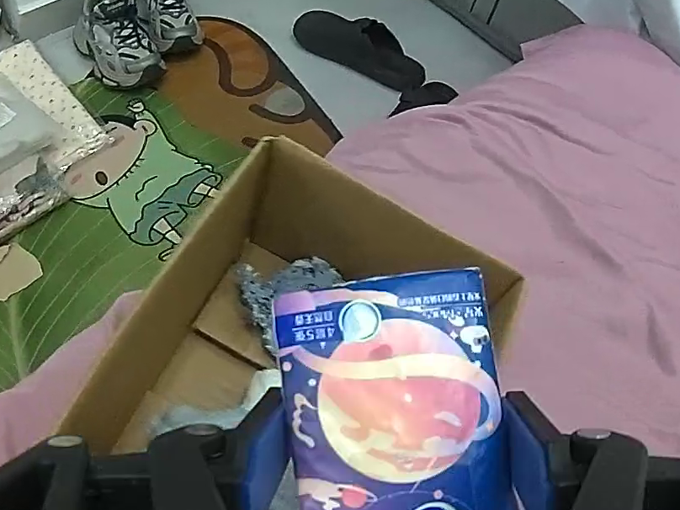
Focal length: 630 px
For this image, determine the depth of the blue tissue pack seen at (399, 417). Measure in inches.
5.1 inches
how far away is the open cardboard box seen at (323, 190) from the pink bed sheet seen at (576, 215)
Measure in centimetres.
22.3 centimetres
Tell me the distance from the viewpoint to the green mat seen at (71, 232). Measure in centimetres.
85.2 centimetres
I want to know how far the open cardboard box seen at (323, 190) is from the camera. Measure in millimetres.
324 millimetres
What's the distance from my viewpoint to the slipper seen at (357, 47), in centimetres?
119.2 centimetres
